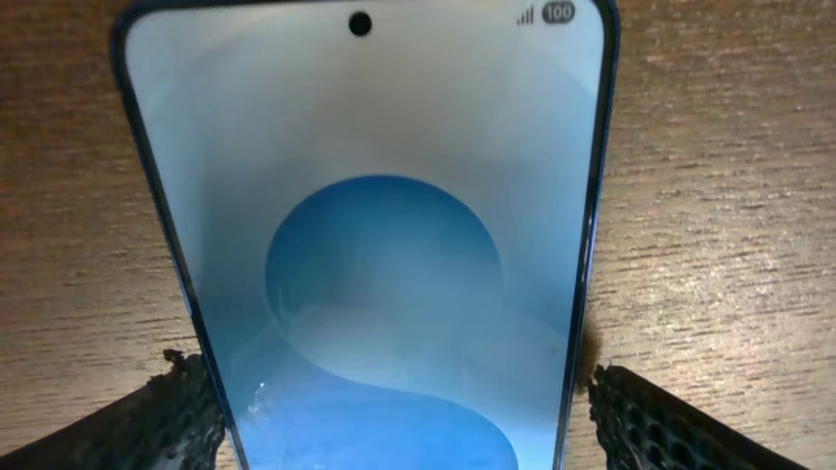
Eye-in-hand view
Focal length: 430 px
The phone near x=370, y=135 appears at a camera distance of 2.7 inches.
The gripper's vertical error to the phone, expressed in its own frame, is 2.2 inches up.
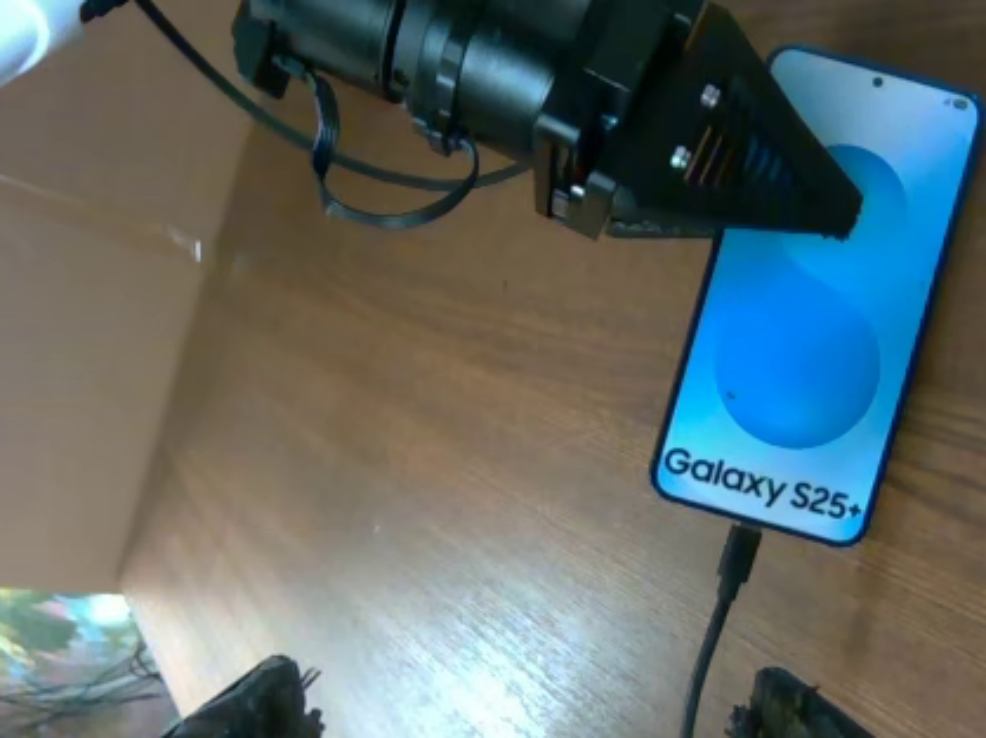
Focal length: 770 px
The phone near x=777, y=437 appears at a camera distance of 10.0 inches.
